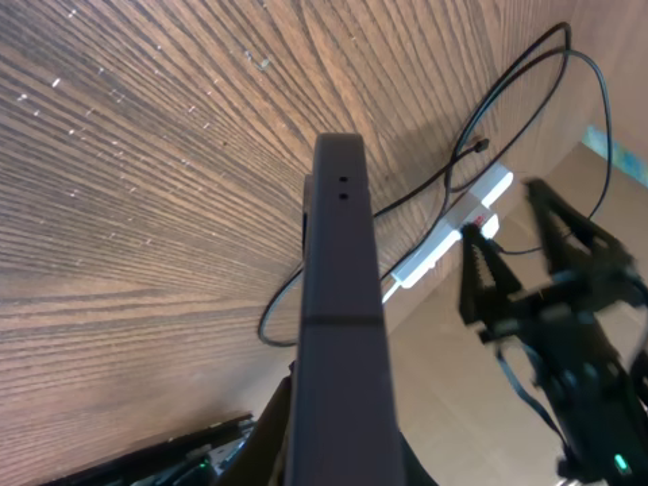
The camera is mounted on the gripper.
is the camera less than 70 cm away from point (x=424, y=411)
nope
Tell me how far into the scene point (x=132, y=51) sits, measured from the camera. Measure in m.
about 0.153 m
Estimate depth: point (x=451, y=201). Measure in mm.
about 557 mm
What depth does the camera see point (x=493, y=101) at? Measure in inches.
about 15.8 in
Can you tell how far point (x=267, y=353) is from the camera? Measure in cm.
about 48.2 cm
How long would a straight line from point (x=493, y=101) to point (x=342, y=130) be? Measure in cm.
about 20.2 cm
